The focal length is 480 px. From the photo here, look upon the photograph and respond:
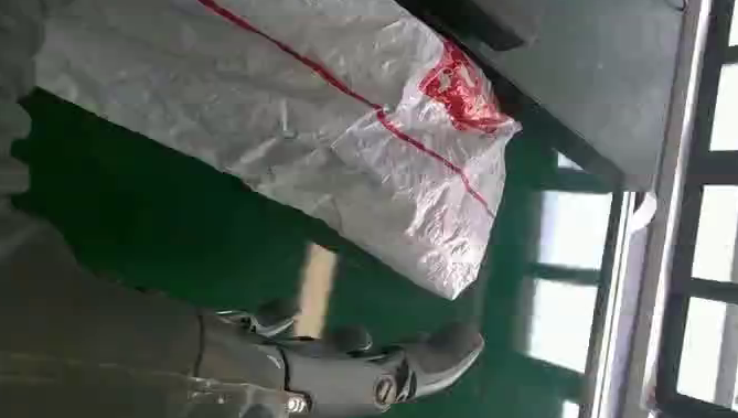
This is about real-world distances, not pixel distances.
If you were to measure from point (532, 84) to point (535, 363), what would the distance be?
274 millimetres

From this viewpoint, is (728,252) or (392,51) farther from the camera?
(728,252)

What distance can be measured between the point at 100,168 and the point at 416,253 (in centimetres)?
17.2

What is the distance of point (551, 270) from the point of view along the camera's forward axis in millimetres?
475

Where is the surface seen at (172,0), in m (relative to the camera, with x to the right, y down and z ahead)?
(-0.078, -0.083, 0.187)

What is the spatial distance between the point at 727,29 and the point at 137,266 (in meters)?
2.987

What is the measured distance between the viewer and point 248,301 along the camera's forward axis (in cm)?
26.2

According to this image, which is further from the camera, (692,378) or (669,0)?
(692,378)

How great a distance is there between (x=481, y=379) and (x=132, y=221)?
1.037ft

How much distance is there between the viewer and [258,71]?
0.209m

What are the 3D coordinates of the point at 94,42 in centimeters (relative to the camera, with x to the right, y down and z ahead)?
(-11.1, -6.7, 18.9)

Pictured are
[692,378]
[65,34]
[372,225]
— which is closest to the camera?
[65,34]

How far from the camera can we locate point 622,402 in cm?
203.1

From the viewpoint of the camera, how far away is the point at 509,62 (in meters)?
0.333

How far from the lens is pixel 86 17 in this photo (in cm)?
18.2

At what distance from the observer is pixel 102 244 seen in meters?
0.211

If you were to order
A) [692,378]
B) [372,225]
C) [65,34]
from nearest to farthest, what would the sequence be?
[65,34] → [372,225] → [692,378]

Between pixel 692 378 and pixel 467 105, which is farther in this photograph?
pixel 692 378

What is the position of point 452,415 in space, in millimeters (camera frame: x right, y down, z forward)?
(68, 169, 389)

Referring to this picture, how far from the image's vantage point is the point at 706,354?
7.266 ft

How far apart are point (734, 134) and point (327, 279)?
106.06 inches

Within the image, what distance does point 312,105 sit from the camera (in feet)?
0.717

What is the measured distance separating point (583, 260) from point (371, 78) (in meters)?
0.393
